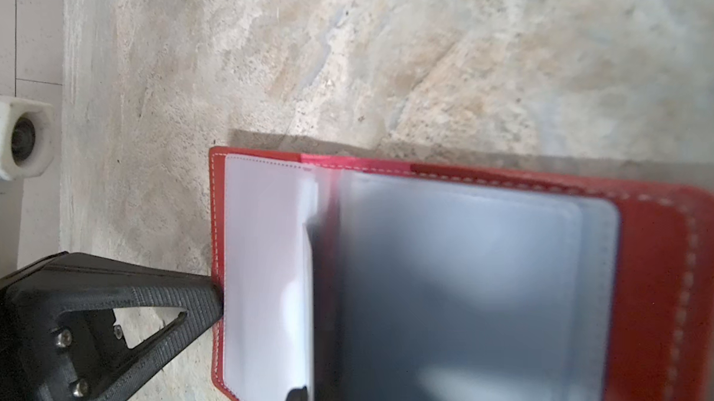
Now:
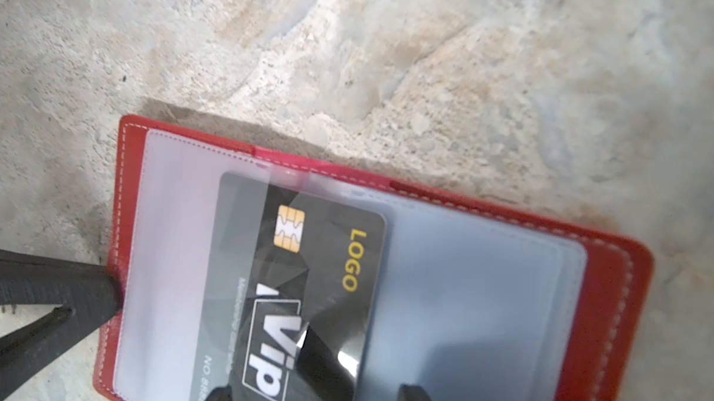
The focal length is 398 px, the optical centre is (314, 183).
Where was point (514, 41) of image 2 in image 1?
[501, 48]
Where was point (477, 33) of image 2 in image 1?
[464, 48]
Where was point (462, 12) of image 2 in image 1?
[449, 30]
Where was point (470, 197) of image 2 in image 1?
moved
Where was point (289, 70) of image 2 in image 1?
[316, 115]
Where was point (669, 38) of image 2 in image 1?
[678, 4]
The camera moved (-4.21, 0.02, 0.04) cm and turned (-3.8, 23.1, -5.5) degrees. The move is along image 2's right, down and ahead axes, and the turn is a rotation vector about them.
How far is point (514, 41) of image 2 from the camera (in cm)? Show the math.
Same point in image 1: (501, 48)
Lens distortion: small, but non-square pixels can throw off triangulation
Depth ≈ 9.7 cm
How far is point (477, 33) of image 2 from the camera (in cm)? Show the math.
Same point in image 1: (464, 48)
Lens distortion: small, but non-square pixels can throw off triangulation
Depth ≈ 10.1 cm
